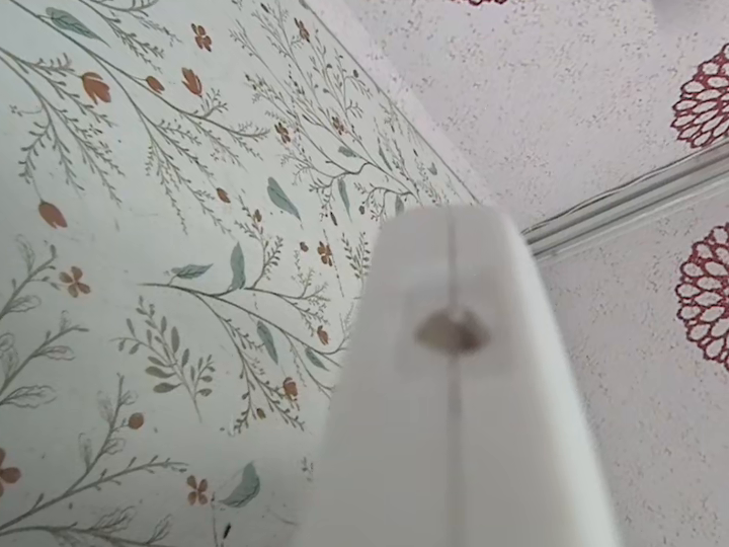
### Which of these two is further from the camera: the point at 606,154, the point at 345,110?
The point at 606,154

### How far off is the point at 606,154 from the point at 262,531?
69.9 cm

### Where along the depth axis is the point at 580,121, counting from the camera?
80.2 cm

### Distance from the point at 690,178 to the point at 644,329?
20.2 cm

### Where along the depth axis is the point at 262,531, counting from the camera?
31.8 cm

